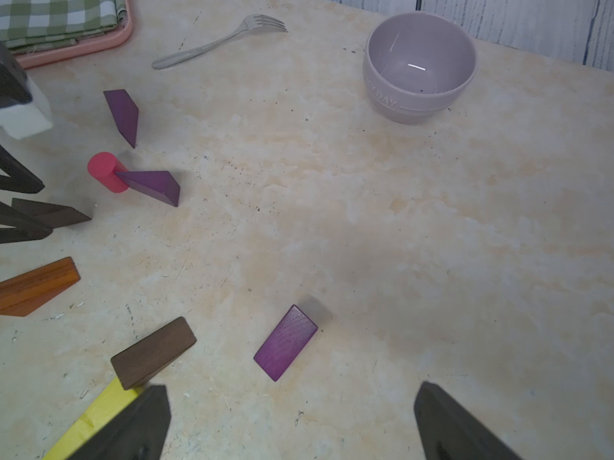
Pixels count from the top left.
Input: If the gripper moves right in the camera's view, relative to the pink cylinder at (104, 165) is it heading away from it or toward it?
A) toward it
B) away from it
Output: B
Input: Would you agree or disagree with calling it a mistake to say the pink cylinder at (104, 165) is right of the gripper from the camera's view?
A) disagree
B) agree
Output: B
